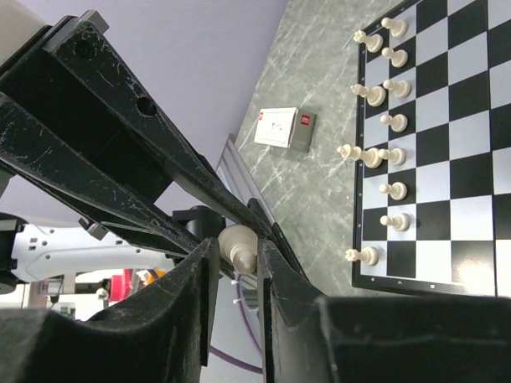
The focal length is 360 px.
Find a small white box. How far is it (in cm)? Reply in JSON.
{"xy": [286, 125], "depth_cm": 48.9}
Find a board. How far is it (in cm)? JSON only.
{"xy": [498, 140], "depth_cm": 25.4}
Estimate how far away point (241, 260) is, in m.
0.159
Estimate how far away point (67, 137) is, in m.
0.169
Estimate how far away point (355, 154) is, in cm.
34.1
